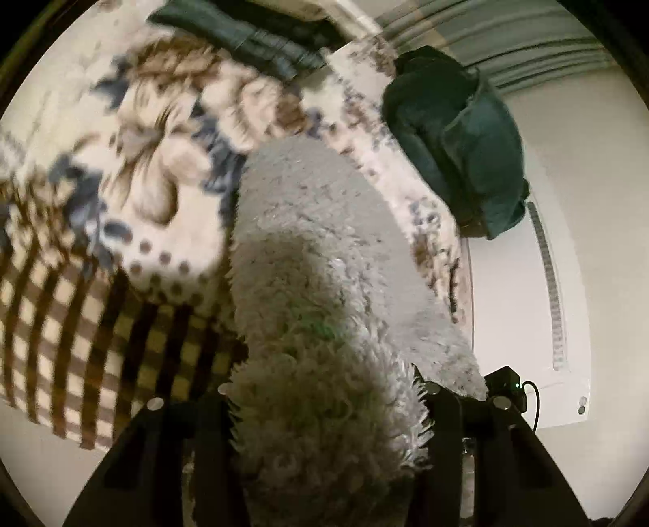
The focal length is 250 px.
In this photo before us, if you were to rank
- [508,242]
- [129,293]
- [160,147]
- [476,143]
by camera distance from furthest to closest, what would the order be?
1. [508,242]
2. [476,143]
3. [160,147]
4. [129,293]

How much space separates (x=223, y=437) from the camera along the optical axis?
0.182 feet

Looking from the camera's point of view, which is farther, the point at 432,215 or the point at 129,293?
the point at 432,215

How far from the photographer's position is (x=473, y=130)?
50.8cm

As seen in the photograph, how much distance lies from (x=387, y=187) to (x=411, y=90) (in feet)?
1.192

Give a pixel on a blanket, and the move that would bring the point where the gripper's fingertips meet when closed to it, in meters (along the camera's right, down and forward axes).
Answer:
[122, 195], offset (-0.180, -0.103, 0.025)

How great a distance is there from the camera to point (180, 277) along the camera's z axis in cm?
18.9

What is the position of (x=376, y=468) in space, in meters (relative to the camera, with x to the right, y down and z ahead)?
(0.014, 0.055, 0.053)

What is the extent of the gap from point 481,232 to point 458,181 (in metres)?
0.263

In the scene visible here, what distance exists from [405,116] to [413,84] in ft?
0.533

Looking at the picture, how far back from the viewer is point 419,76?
556mm

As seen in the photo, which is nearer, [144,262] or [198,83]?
[144,262]

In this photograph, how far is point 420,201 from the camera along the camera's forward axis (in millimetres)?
570

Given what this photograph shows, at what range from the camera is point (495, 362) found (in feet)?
2.247

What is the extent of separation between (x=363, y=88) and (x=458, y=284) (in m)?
0.606

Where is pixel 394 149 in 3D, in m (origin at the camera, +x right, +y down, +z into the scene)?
(0.164, -0.302, 0.541)

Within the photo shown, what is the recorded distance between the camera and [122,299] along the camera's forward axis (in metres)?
0.148

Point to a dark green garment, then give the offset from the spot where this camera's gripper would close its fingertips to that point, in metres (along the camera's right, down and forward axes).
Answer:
(458, 138), offset (0.342, -0.385, 0.381)

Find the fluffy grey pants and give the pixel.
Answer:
(325,284)

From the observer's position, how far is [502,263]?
811mm
